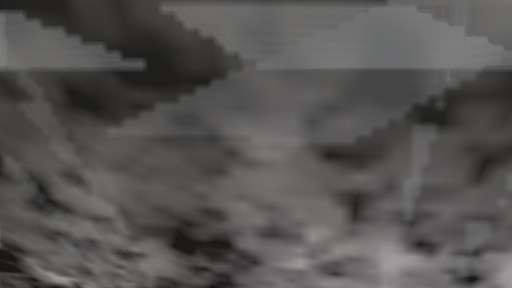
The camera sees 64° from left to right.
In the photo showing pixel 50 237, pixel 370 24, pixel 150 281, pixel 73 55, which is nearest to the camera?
pixel 370 24

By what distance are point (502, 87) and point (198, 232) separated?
0.454 feet

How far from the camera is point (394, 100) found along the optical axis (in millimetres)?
124

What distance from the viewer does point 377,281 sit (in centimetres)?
20.8

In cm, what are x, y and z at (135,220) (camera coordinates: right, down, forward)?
(-5.7, 3.6, 19.6)

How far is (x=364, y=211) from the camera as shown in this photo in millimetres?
167

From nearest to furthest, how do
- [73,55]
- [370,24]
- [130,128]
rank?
[370,24], [73,55], [130,128]

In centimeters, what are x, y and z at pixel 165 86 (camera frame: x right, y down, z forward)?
(-2.9, -1.8, 13.2)

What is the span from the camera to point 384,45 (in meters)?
0.11

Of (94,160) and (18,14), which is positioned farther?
(94,160)

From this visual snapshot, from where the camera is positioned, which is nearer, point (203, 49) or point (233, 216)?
point (203, 49)

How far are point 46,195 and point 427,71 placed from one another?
168 mm

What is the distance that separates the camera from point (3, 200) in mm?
198

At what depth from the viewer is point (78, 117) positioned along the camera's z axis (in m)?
0.15

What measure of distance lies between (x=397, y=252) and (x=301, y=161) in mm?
73

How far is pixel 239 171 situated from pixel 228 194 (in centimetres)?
1.7

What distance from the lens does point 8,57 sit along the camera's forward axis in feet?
0.43

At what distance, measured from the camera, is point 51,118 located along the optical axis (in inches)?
5.92

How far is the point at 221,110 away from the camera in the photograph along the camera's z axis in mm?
136

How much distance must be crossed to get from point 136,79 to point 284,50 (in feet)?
0.16

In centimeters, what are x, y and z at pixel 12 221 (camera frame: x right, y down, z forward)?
(-12.6, 4.0, 21.3)

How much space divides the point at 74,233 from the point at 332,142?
0.486 feet
